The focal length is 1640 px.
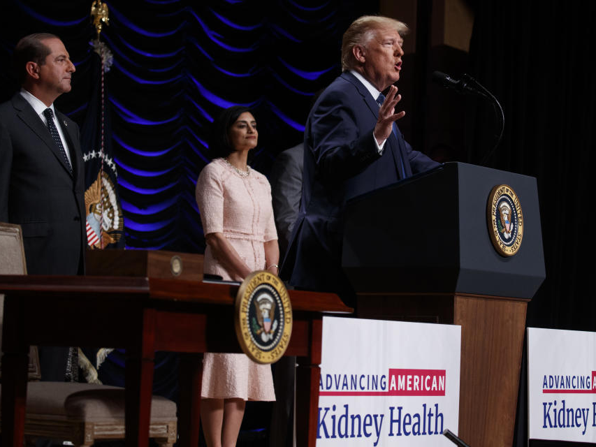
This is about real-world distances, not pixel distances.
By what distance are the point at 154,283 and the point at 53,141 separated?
10.1ft

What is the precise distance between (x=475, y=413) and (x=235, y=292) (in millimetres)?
1556

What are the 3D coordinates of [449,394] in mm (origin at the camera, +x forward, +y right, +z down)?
(4273, 394, 444)

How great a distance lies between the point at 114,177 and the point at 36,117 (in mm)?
4233

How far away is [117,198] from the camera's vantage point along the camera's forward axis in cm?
977

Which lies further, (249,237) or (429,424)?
(249,237)

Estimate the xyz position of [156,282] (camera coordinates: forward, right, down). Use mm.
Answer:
(2682, -231, 96)

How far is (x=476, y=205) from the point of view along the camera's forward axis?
14.0 ft

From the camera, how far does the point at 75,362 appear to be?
347 inches

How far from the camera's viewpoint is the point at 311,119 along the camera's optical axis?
4781mm

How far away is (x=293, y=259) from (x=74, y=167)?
1.31 metres

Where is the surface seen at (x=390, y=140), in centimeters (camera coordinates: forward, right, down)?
(475, 27, -24)

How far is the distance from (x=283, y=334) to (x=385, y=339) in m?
0.92

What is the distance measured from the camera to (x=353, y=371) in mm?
3869

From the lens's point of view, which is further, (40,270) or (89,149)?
(89,149)

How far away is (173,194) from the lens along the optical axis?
10477 millimetres

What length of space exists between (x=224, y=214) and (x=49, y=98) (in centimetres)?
123

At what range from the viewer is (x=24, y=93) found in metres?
5.69

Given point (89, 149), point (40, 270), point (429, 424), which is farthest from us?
point (89, 149)

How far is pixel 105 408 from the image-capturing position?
134 inches

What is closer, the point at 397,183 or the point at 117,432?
the point at 117,432

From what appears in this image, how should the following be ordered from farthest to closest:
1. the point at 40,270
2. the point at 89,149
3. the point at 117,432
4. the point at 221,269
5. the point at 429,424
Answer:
1. the point at 89,149
2. the point at 221,269
3. the point at 40,270
4. the point at 429,424
5. the point at 117,432

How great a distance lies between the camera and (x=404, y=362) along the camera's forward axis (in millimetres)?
4121
